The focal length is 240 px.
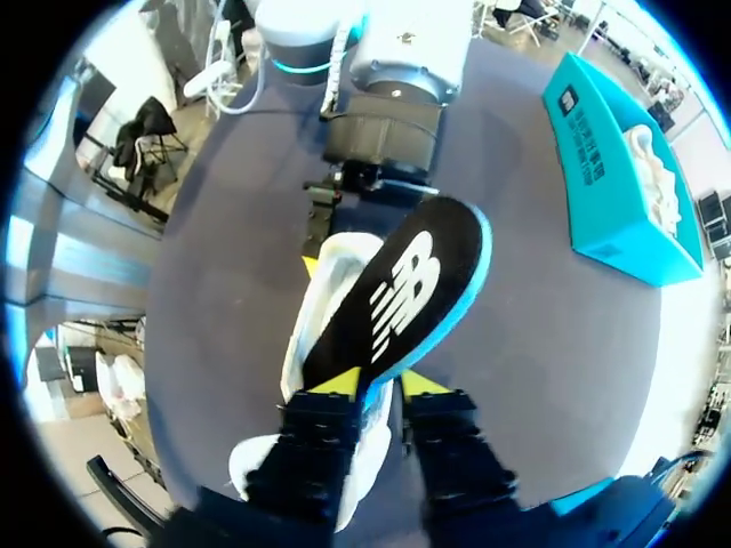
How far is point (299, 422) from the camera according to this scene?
0.240 feet

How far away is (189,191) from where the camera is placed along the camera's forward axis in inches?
11.56

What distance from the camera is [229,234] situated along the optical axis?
0.275m

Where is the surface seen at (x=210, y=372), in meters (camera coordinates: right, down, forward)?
(-0.231, 0.125, 0.247)

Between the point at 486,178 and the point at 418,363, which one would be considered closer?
the point at 418,363

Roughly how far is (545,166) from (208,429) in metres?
0.644

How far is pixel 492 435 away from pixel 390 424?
0.129 metres

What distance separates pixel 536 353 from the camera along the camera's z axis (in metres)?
0.238

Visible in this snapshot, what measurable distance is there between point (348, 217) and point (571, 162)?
1.131ft

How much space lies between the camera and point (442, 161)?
279 millimetres

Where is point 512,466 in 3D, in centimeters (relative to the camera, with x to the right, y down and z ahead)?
(17.4, 24.8, 21.3)

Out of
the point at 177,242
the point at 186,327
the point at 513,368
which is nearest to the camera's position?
the point at 513,368

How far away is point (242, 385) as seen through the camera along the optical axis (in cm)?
24.4

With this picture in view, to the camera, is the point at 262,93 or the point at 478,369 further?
the point at 262,93

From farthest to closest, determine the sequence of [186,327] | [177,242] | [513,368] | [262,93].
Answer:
[262,93] → [177,242] → [186,327] → [513,368]

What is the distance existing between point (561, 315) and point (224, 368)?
0.438m

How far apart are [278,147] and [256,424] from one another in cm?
38.4

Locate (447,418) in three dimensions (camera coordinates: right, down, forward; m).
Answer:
(0.023, 0.049, 0.073)

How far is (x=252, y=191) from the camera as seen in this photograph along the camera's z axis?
0.284 meters

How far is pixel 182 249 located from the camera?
0.277 meters

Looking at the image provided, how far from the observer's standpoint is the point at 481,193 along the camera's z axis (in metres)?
0.270

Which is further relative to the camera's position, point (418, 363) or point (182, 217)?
point (182, 217)

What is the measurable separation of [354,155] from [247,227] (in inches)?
9.14
